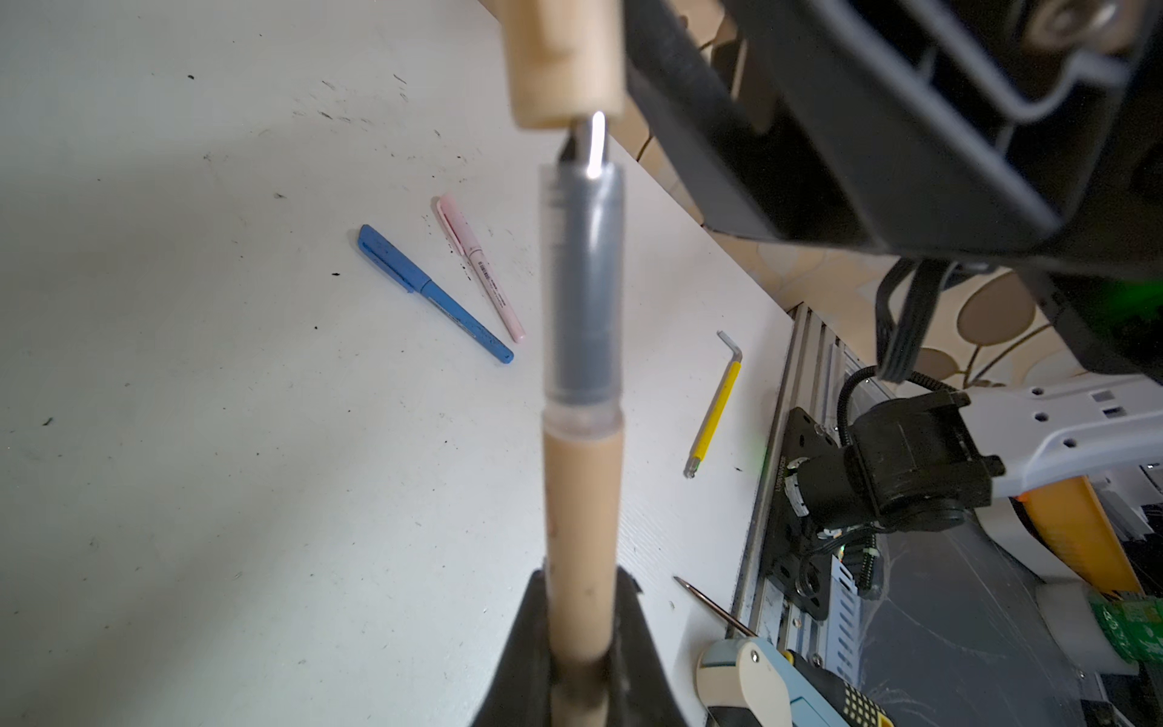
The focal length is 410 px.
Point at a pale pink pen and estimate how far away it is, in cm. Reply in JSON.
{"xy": [481, 270], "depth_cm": 33.1}
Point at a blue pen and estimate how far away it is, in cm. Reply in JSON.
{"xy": [434, 296], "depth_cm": 29.7}
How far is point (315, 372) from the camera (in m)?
0.242
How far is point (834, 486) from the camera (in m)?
0.352
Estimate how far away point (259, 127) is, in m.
0.297
